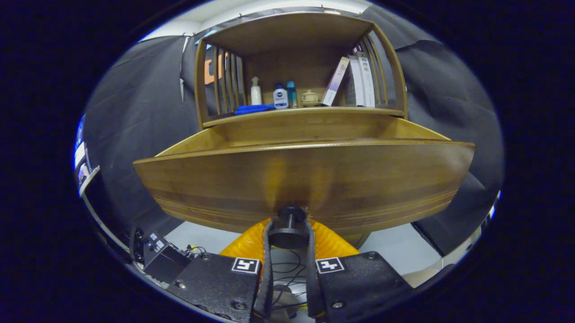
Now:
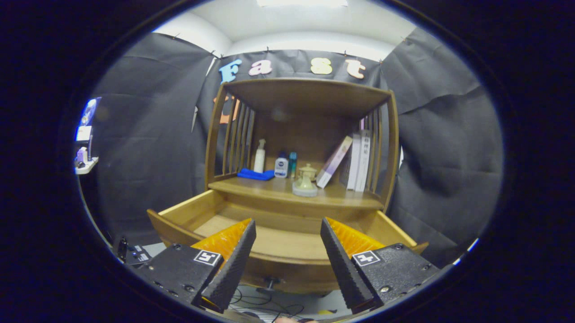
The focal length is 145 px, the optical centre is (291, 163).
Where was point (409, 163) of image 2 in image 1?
[414, 94]
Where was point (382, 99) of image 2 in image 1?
[367, 27]
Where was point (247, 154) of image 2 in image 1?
[242, 99]
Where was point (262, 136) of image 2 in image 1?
[253, 75]
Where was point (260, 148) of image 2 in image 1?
[254, 85]
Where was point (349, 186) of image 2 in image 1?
[358, 103]
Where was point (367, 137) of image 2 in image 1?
[364, 57]
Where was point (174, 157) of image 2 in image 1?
[171, 129]
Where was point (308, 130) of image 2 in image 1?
[301, 61]
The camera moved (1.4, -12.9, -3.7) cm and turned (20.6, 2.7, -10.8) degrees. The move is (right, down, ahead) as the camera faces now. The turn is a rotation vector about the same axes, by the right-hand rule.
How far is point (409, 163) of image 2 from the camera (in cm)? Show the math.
In image 1: (414, 94)
Lens distortion: too large to triangulate
Depth by eye ≈ 75.4 cm
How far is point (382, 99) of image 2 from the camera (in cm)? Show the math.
In image 1: (367, 27)
Lens distortion: too large to triangulate
Depth by eye ≈ 35.8 cm
